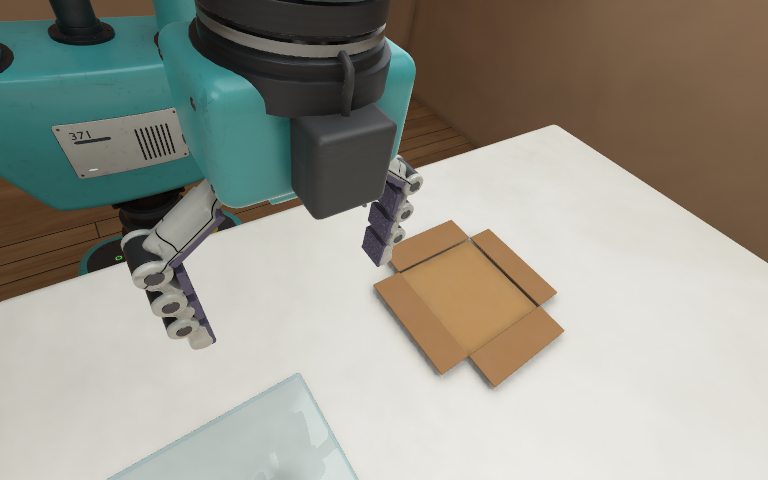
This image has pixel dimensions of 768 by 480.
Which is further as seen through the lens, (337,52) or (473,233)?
(473,233)

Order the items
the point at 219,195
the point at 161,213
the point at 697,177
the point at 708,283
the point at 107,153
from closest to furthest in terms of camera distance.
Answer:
the point at 219,195 → the point at 107,153 → the point at 708,283 → the point at 161,213 → the point at 697,177

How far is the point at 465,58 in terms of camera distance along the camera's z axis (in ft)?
7.073

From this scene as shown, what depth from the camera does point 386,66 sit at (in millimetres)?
129

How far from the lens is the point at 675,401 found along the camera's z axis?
1.698 ft

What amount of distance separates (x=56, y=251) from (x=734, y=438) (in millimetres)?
1889

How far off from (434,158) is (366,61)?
209.7cm

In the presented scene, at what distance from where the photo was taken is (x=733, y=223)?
141.7 centimetres

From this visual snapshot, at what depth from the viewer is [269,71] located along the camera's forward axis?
110 mm

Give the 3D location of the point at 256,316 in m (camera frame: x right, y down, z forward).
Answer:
(-0.172, 0.104, 0.499)

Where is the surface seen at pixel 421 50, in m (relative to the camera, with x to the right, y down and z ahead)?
(0.245, -1.240, 2.413)

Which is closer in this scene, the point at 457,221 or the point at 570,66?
the point at 457,221

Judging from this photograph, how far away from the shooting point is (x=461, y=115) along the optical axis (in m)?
2.327

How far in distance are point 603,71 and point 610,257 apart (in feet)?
4.242

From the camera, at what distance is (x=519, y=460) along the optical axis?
0.433 metres

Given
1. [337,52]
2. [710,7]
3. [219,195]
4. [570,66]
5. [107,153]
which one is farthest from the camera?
[570,66]

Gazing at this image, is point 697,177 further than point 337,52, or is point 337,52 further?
point 697,177

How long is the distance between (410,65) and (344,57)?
39 millimetres

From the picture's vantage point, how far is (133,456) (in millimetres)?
375

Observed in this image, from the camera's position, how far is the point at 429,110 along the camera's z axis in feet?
8.303

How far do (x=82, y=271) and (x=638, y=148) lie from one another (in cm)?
209.0

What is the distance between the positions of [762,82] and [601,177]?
2.953ft

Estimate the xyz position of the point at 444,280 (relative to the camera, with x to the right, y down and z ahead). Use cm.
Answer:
(9.6, 6.4, 58.6)
